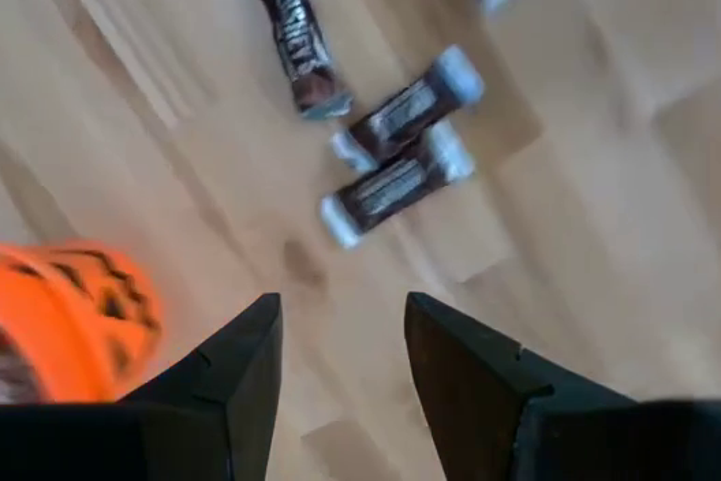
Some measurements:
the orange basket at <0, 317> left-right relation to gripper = left
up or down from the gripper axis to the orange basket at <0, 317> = down
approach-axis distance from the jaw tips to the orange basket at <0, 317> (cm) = 5.5
